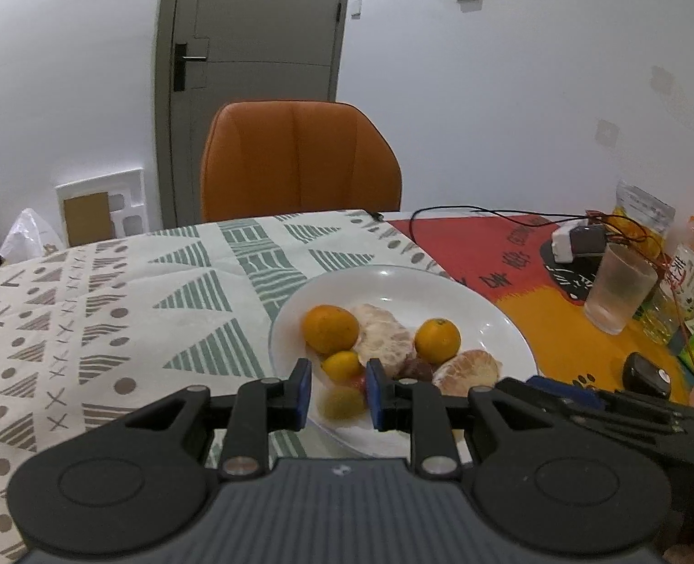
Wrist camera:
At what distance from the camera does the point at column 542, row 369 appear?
About 28.7 centimeters from the camera.
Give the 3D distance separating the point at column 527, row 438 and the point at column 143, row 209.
I get 169.2 centimeters.
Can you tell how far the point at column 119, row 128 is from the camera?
114.3 centimeters or so.
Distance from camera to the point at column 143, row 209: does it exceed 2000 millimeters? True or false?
False.
